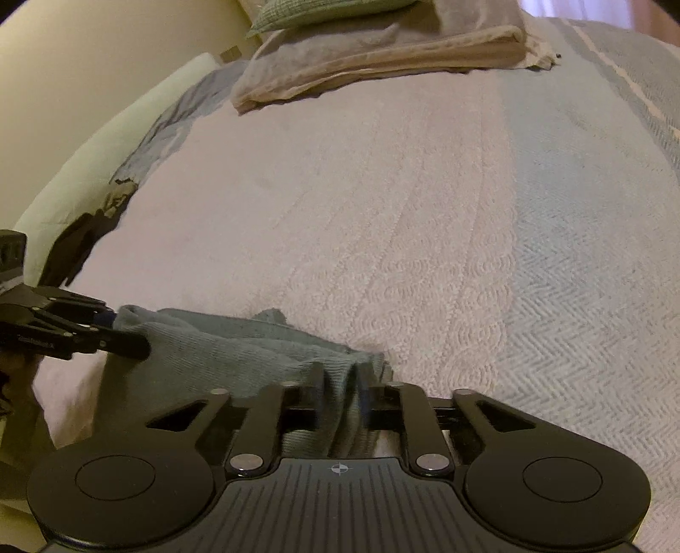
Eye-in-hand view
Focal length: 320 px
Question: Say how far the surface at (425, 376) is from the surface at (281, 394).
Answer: 0.105 metres

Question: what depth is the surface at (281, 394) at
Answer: 0.090 metres

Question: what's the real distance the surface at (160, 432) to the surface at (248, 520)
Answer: 0.034 metres

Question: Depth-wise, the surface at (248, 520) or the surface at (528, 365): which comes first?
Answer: the surface at (248, 520)

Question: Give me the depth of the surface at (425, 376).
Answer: 0.171 metres

